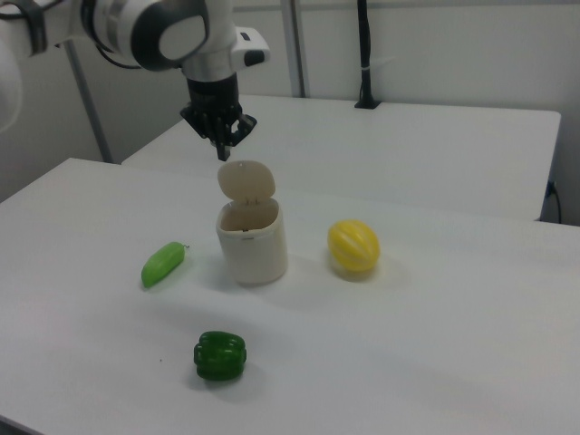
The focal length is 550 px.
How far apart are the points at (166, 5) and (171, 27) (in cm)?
2.5
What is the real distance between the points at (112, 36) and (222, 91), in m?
0.184
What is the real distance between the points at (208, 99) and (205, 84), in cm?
2.3
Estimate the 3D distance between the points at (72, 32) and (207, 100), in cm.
20.0
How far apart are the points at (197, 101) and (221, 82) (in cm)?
5.0
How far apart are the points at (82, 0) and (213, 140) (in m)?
0.296
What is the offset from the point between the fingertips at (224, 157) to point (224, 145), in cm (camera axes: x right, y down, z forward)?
0.5, -1.5, -4.1
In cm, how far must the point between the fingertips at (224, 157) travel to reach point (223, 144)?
4.5
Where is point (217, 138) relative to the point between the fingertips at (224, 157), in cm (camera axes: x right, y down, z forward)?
-0.6, -2.7, -3.7
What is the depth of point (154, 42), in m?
0.647
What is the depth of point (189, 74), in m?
0.776
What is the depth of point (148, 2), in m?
0.638
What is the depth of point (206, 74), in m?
0.767
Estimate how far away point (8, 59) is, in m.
0.543
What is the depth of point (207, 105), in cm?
81.6
